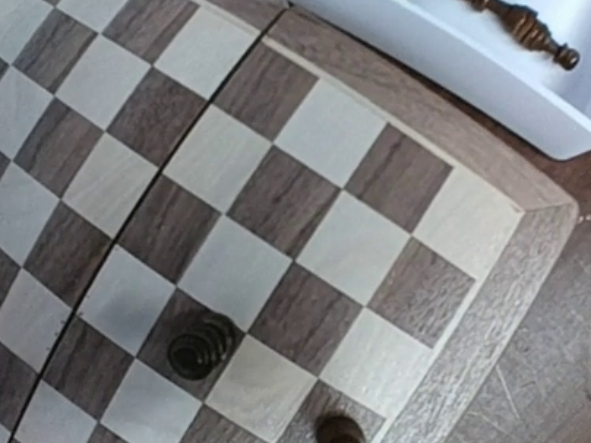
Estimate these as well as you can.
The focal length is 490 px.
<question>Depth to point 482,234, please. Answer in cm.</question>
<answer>17.4 centimeters</answer>
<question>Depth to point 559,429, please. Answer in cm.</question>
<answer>18.8 centimeters</answer>
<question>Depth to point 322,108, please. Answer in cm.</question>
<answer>17.8 centimeters</answer>
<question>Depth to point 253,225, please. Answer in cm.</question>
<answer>17.4 centimeters</answer>
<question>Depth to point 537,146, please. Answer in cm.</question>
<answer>19.8 centimeters</answer>
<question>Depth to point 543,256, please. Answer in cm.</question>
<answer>17.3 centimeters</answer>
